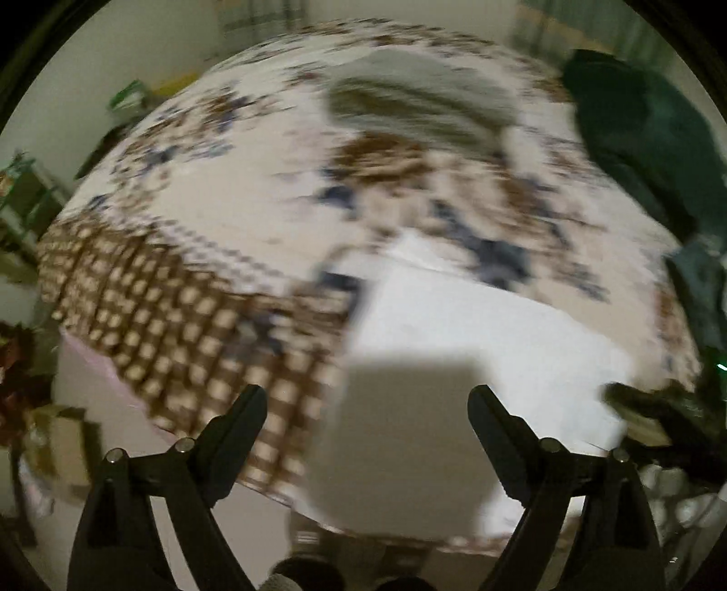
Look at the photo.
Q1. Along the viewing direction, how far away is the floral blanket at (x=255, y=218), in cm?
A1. The depth is 30.7 cm.

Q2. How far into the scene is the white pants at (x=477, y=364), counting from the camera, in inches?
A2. Estimated at 9.5 in.

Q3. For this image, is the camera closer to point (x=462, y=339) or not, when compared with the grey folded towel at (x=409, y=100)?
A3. Yes.

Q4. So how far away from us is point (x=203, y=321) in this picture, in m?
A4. Its depth is about 0.253 m.

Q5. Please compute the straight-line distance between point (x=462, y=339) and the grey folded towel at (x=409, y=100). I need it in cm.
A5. Around 33.5 cm.

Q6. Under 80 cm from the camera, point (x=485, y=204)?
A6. Yes.

